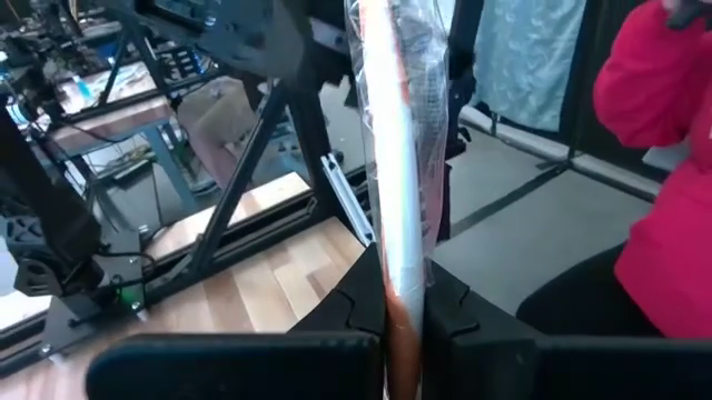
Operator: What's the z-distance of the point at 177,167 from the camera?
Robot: roughly 150.8 cm
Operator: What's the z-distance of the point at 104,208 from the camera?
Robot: roughly 201.6 cm
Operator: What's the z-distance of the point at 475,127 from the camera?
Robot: roughly 249.1 cm
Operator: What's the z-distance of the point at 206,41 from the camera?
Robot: roughly 18.3 cm
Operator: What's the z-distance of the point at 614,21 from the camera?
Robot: roughly 157.4 cm
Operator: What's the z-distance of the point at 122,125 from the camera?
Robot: roughly 127.0 cm
